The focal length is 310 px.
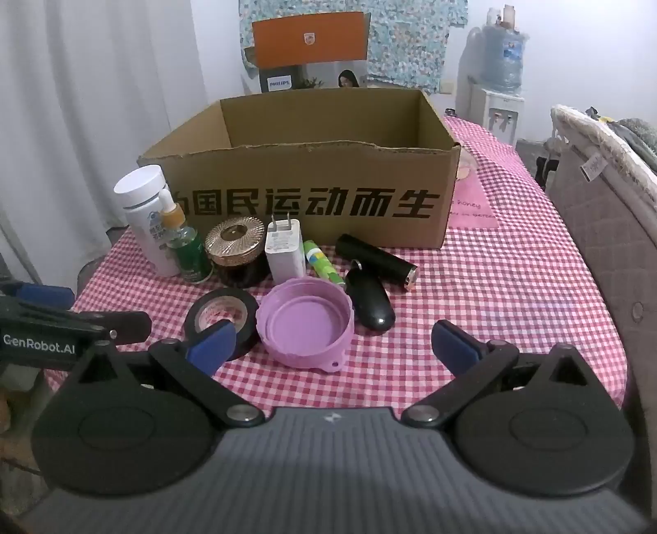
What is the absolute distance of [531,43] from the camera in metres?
1.245

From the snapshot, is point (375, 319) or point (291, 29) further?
point (291, 29)

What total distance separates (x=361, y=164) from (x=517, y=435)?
0.727ft

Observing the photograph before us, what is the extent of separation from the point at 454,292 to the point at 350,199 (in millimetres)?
122

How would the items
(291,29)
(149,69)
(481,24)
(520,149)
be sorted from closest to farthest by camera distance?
1. (291,29)
2. (149,69)
3. (481,24)
4. (520,149)

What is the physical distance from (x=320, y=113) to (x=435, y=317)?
1.076 feet

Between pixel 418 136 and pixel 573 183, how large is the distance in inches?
19.34

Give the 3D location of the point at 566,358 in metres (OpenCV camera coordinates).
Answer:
(0.069, 0.031, 0.068)

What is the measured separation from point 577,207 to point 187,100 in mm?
1647

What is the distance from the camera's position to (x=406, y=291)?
0.256 m

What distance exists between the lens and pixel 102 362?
67mm

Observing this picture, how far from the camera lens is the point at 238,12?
1.375 metres

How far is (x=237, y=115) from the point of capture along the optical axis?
1.383 feet

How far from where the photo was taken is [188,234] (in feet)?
0.833

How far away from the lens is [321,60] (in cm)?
103.7

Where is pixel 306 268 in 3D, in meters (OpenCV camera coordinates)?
(-0.027, 0.012, 0.282)

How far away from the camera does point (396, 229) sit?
0.281m

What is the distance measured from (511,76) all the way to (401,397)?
5.922ft

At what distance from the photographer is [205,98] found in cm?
127.0

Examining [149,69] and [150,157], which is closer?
[150,157]

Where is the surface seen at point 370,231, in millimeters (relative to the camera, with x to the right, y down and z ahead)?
(34, -22, 287)

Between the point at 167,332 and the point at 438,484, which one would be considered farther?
the point at 167,332

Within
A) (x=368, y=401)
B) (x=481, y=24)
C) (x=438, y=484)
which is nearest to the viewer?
(x=438, y=484)
